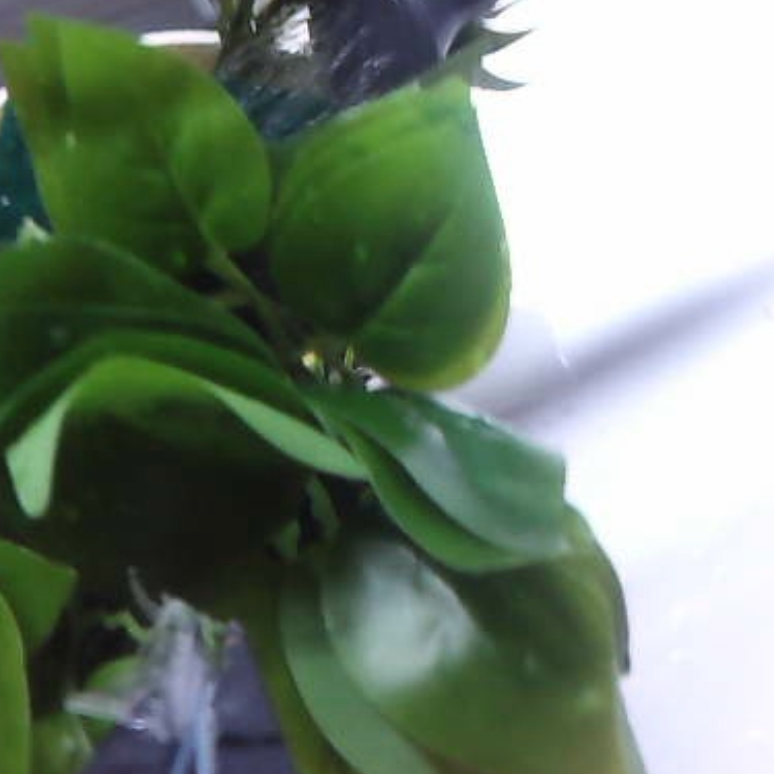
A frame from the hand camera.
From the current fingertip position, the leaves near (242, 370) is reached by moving 0 mm to the right, 0 mm up and 52 mm forward.
